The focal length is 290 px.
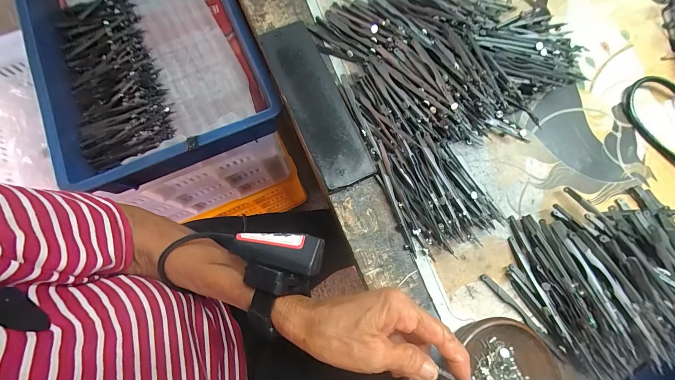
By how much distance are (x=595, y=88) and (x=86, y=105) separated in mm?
681

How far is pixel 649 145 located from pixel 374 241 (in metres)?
0.348

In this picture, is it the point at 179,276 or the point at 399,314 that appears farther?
the point at 179,276

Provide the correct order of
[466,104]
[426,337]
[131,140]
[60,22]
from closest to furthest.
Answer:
[426,337] → [466,104] → [131,140] → [60,22]

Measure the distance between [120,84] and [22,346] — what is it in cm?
37.2

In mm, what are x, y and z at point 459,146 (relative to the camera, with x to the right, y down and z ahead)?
(142, -50, 335)

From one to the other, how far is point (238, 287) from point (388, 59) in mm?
284

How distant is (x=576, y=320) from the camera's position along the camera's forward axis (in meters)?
0.264

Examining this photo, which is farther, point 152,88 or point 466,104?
point 152,88

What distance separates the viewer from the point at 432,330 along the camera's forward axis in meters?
0.199

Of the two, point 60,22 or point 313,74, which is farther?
point 60,22

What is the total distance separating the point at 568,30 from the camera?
0.362 m

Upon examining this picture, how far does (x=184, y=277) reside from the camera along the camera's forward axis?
25.0cm

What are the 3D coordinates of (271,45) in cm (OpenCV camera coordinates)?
(-7.9, -17.4, 34.6)

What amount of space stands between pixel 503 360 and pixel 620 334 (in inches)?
3.84

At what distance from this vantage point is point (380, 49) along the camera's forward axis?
1.089ft

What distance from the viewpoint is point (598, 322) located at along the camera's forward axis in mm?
257

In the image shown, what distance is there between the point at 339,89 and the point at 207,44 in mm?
285

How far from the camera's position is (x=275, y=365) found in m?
0.359

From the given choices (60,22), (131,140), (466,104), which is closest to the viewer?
(466,104)

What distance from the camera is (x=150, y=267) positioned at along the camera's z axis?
26.2 centimetres

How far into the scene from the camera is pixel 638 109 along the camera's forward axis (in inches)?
13.84

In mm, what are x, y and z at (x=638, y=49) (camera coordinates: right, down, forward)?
(390, -181, 372)
